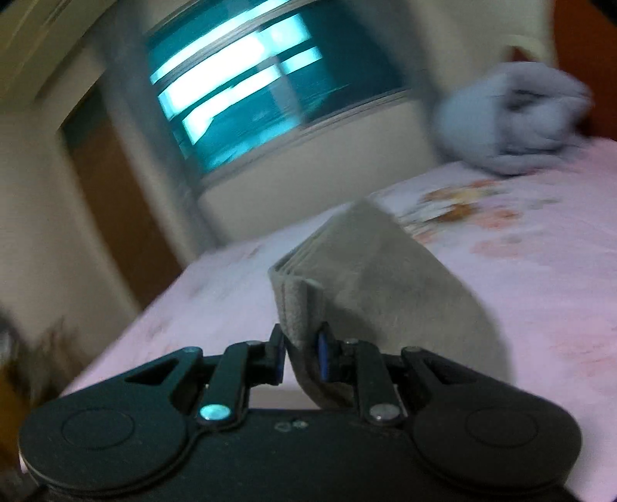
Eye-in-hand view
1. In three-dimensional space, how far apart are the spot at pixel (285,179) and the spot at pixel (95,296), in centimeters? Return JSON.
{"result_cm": 200.3}
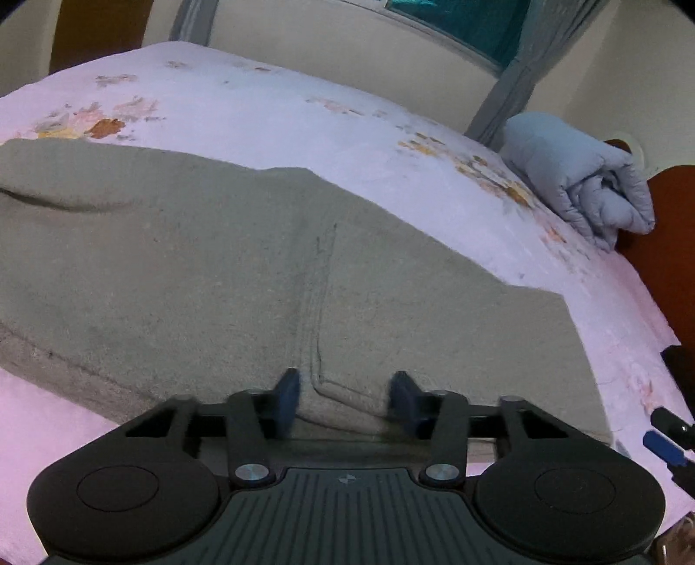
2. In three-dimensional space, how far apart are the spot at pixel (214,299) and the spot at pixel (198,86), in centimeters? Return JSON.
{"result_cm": 59.9}
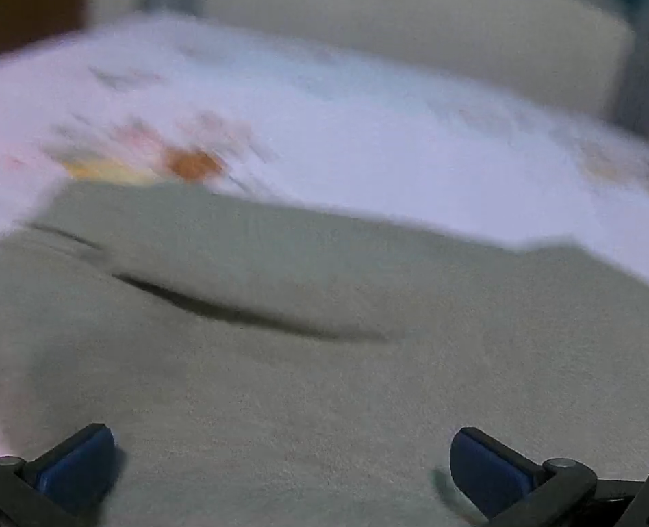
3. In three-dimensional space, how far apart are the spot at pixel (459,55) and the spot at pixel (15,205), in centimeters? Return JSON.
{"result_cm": 165.7}
